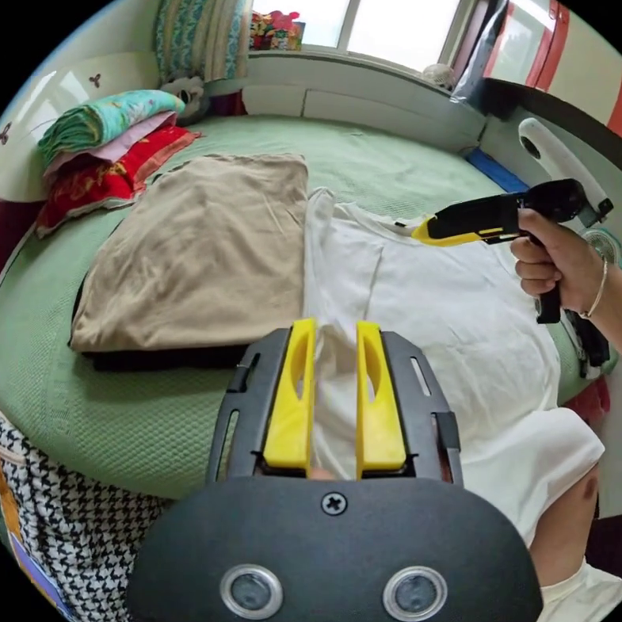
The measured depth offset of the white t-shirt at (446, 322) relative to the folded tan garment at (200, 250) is four centimetres.
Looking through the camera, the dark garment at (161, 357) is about twenty centimetres away.
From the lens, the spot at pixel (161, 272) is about twenty centimetres away.
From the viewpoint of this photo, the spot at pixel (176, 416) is eighteen centimetres away.
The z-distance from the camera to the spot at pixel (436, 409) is seven centimetres.
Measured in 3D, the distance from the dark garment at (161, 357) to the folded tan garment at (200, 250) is twelve centimetres.
